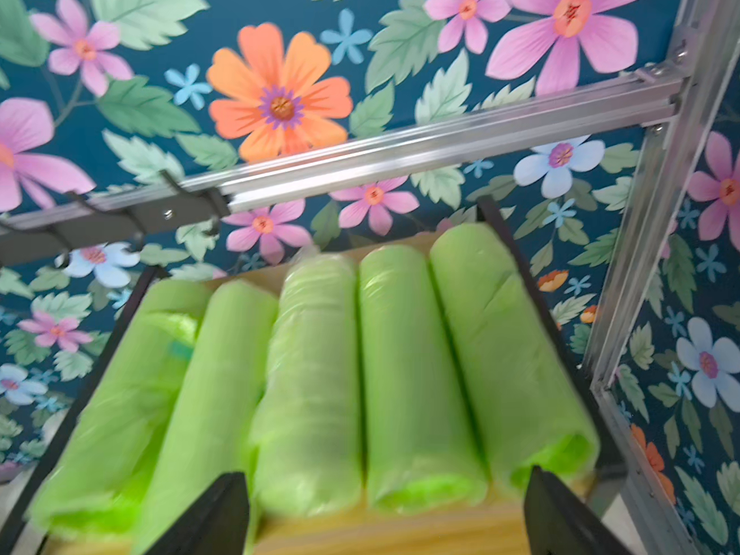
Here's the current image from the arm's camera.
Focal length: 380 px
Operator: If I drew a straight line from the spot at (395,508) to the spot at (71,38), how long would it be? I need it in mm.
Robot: About 371 mm.
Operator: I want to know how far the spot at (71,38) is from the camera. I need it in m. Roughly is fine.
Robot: About 0.29 m.
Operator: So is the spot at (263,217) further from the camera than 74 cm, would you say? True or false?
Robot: False.
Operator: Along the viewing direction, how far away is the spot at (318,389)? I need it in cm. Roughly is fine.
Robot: About 18 cm.
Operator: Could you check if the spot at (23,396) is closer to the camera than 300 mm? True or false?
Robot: False.
